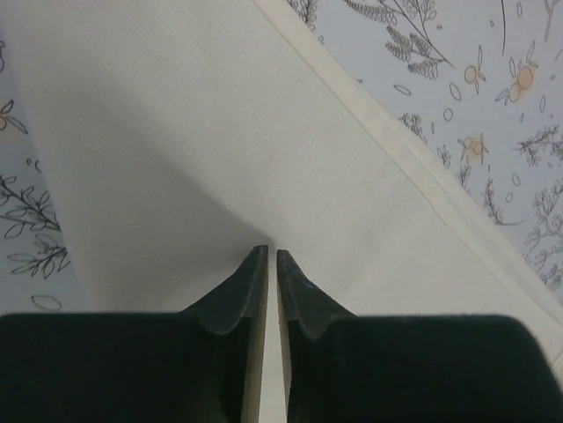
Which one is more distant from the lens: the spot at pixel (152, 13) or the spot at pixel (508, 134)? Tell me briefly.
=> My answer is the spot at pixel (508, 134).
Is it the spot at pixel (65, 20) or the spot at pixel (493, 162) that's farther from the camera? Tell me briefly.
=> The spot at pixel (493, 162), it's more distant.
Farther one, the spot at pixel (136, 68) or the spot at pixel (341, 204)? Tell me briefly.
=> The spot at pixel (341, 204) is further.
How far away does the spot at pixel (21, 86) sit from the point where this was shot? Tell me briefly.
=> Estimated at 10.6 centimetres.
